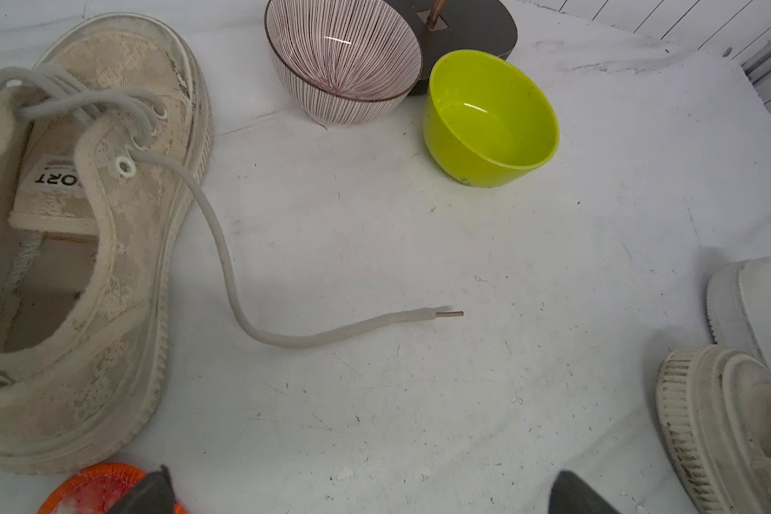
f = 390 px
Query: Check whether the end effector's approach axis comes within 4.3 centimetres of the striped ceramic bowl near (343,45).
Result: No.
